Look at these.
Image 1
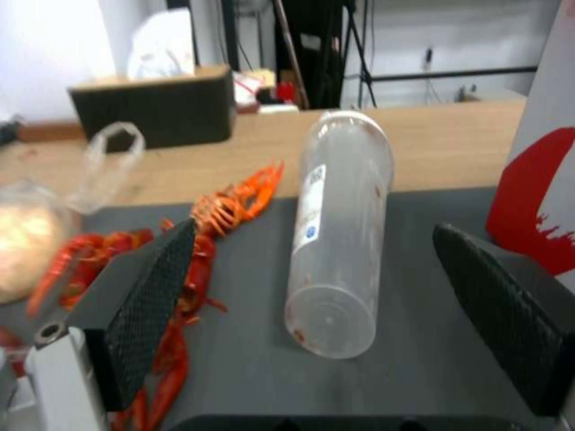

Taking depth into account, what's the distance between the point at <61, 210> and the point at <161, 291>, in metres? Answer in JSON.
{"answer_m": 0.259}
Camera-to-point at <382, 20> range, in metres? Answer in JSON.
{"answer_m": 2.316}
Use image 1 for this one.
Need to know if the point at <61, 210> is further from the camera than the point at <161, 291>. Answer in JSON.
{"answer": true}
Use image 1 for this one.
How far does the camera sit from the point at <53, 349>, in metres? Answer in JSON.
{"answer_m": 0.066}
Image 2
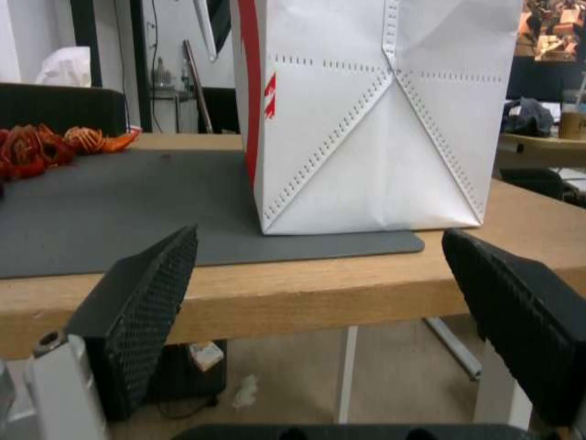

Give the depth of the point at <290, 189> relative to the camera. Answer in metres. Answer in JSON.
{"answer_m": 0.221}
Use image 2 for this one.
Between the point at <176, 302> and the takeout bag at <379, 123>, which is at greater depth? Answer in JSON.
{"answer": "takeout bag at <379, 123>"}
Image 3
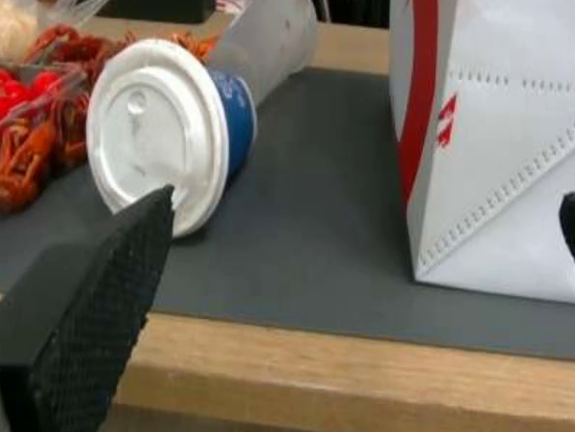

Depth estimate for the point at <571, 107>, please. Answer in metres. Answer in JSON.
{"answer_m": 0.221}
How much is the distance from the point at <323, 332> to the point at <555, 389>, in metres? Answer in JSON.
{"answer_m": 0.114}
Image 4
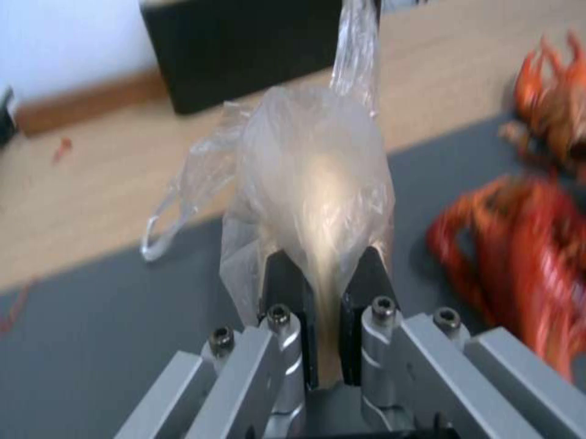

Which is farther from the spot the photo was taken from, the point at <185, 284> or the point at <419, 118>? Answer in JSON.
{"answer": "point at <419, 118>"}
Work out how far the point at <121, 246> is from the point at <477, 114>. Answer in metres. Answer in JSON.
{"answer_m": 0.263}
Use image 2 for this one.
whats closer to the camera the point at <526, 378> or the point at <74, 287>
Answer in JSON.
{"answer": "point at <526, 378>"}
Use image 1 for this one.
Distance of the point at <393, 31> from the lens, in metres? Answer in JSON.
{"answer_m": 2.353}
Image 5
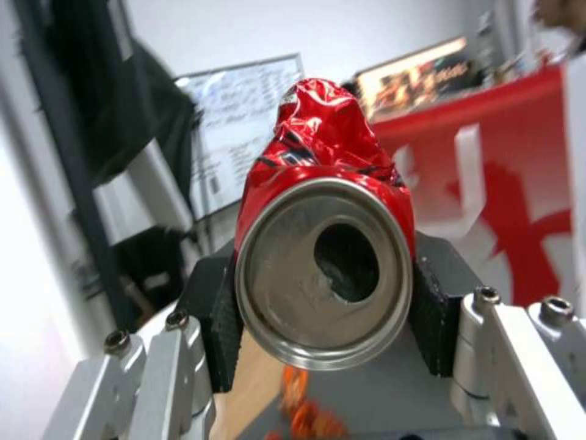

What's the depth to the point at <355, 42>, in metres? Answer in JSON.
{"answer_m": 3.753}
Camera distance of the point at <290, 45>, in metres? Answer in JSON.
{"answer_m": 3.188}
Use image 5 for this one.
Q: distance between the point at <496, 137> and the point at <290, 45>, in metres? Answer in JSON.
{"answer_m": 3.144}
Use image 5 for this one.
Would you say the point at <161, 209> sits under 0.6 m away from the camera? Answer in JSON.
{"answer": false}
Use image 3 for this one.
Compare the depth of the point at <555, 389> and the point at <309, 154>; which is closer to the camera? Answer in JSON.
{"answer": "point at <555, 389>"}
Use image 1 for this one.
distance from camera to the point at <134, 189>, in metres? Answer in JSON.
{"answer_m": 0.375}
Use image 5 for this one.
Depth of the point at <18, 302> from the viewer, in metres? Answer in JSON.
{"answer_m": 0.486}
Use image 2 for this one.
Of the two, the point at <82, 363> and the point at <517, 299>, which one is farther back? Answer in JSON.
{"answer": "point at <517, 299>"}
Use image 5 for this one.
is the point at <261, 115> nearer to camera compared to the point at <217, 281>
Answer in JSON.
{"answer": false}
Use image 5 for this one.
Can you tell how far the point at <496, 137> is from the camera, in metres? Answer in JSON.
{"answer_m": 0.367}
